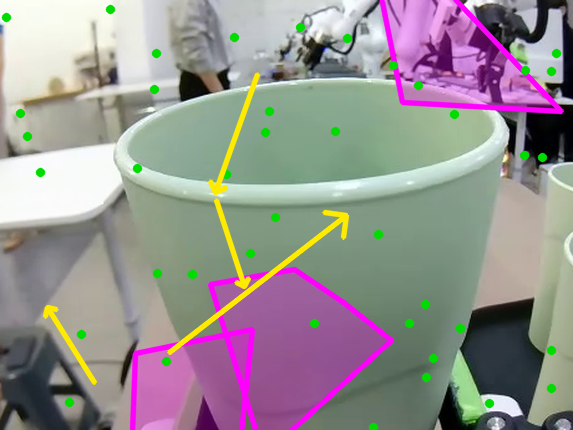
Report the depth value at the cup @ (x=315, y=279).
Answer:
66 mm
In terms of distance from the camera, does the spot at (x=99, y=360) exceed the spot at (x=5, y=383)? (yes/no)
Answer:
yes
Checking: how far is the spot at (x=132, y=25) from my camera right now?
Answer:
3182 mm
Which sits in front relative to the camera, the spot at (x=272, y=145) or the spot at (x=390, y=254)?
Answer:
the spot at (x=390, y=254)
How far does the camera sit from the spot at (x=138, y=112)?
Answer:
3401 mm
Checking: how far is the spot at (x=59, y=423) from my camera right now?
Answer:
1073 mm
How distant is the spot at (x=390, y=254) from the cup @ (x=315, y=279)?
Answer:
11 mm
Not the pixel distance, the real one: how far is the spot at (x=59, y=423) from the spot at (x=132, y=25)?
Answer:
2987 mm
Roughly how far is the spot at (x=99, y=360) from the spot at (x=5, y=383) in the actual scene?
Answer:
688 mm
